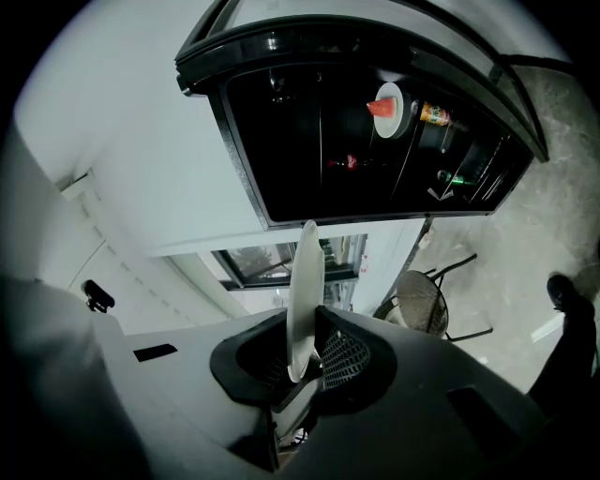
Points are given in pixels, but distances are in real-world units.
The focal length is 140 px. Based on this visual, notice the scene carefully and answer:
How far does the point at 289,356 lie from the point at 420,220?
109.8 centimetres

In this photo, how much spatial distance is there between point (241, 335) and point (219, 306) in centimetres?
250.1

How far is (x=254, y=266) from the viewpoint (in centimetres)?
153.0

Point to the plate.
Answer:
(305,280)

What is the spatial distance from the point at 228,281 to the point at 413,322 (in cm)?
191.0

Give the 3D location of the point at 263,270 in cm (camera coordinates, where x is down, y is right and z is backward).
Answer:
(37.9, -49.6, -156.9)

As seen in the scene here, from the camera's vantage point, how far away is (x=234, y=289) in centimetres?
162.8

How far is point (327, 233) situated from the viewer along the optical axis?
0.833 meters

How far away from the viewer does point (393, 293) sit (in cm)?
146.2

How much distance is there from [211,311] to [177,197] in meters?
1.955

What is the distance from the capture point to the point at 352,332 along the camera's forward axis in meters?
0.070

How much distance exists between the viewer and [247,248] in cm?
135.8

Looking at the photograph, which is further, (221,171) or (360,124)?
(221,171)

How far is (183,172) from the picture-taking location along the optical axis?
557 millimetres

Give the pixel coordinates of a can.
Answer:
[432,114]

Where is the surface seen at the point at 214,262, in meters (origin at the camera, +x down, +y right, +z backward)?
(0.269, -1.023, -1.388)

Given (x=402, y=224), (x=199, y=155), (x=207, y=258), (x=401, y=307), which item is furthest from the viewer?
(x=207, y=258)

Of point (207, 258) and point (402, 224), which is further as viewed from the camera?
point (207, 258)

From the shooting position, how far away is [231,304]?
185.2cm
